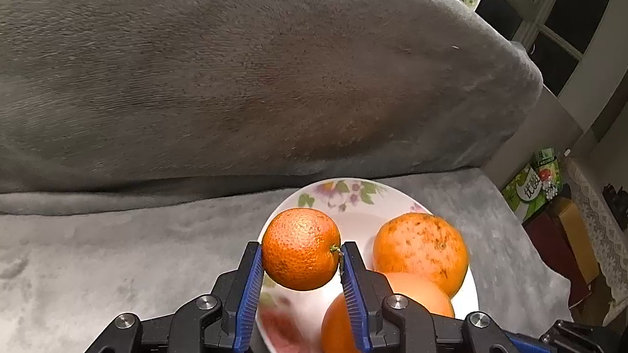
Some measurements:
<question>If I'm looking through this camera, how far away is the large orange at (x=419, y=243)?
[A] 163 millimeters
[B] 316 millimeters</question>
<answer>[A] 163 millimeters</answer>
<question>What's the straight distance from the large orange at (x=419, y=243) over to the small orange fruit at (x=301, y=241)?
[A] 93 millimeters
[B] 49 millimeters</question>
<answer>[A] 93 millimeters</answer>
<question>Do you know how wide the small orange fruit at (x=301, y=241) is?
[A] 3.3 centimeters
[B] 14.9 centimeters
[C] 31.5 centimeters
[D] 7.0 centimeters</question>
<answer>[A] 3.3 centimeters</answer>
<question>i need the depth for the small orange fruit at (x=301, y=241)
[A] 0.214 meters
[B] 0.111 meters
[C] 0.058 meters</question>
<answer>[B] 0.111 meters</answer>
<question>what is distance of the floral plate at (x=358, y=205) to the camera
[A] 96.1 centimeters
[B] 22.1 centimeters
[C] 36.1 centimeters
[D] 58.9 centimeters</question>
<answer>[B] 22.1 centimeters</answer>
